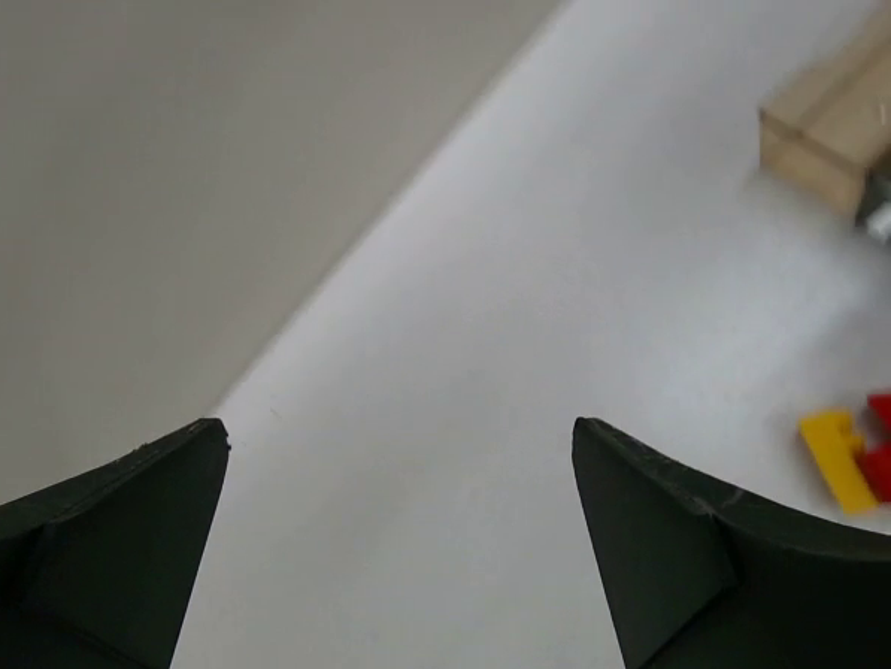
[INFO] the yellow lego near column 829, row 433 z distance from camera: 14.5 inches
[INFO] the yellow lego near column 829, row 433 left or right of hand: right
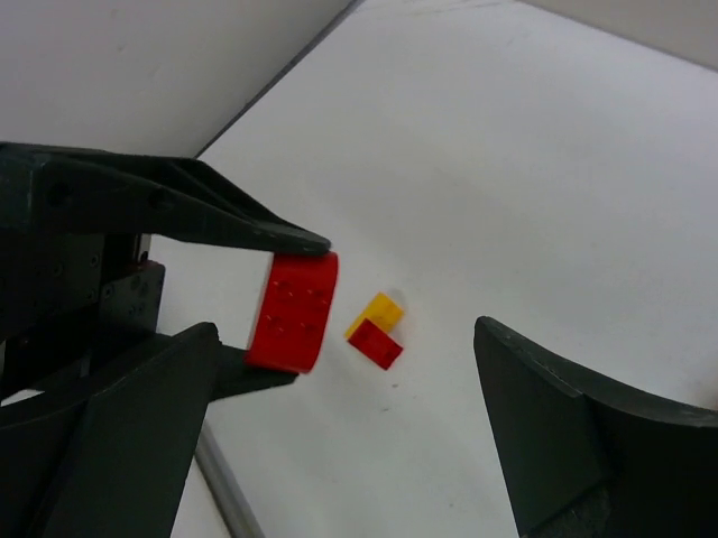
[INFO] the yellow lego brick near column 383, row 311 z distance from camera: 18.7 inches
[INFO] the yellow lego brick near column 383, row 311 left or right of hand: right
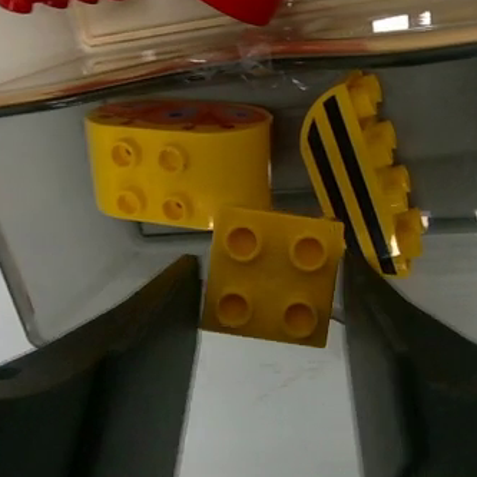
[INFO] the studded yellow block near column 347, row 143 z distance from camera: 6.5 inches
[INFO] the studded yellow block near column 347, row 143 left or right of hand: right
